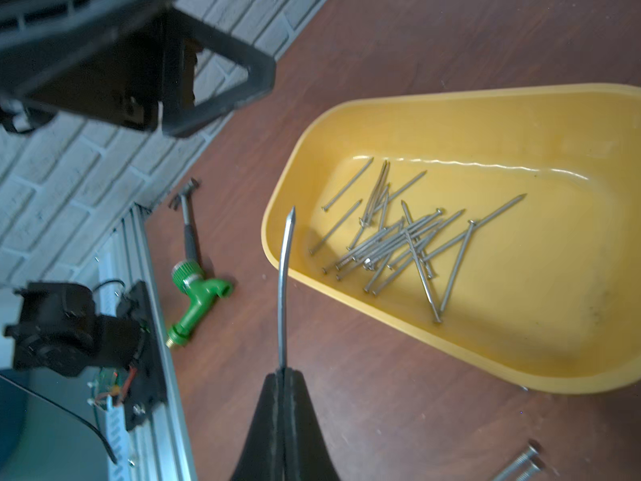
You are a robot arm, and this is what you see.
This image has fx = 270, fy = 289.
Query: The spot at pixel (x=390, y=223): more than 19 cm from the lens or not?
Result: Yep.
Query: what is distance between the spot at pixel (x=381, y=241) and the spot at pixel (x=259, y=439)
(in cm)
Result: As the crow flies, the spot at pixel (x=381, y=241) to the spot at pixel (x=259, y=439) is 21.2 cm.
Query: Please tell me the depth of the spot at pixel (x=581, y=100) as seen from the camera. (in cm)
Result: Measured from the camera, the spot at pixel (x=581, y=100) is 17.7 cm away.
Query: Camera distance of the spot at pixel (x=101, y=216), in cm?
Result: The spot at pixel (x=101, y=216) lies at roughly 53.4 cm from the camera.
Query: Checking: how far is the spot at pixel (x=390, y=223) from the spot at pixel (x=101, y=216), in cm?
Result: From the spot at pixel (x=390, y=223) to the spot at pixel (x=101, y=216) it is 60.9 cm.
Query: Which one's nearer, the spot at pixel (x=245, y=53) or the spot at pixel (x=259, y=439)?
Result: The spot at pixel (x=245, y=53) and the spot at pixel (x=259, y=439) differ in depth, and the closer of them is the spot at pixel (x=259, y=439).
